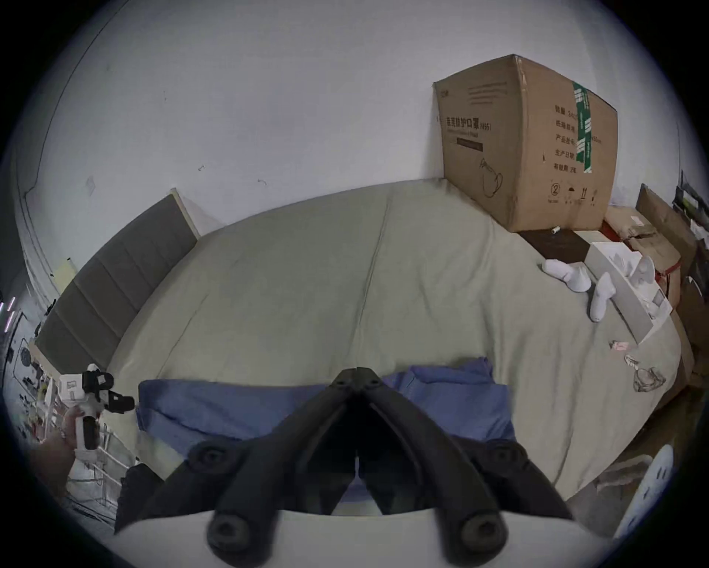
* **the spot at pixel <212, 154> depth from viewpoint:** 812 mm
* **closest to lens, the spot at pixel <178, 306> or the spot at pixel <401, 382>:** The spot at pixel <401, 382>
* **the spot at pixel <380, 348> or the spot at pixel <507, 175> farther away:** The spot at pixel <507, 175>
* **range the spot at pixel <413, 359> to the spot at pixel <507, 175>:** 552 mm
* **the spot at pixel <380, 348>–the spot at pixel <517, 151> distance:** 574 mm
* **distance camera to the spot at pixel <517, 151>:** 351 mm
* **the spot at pixel <413, 359> z distance from camera:** 290 mm
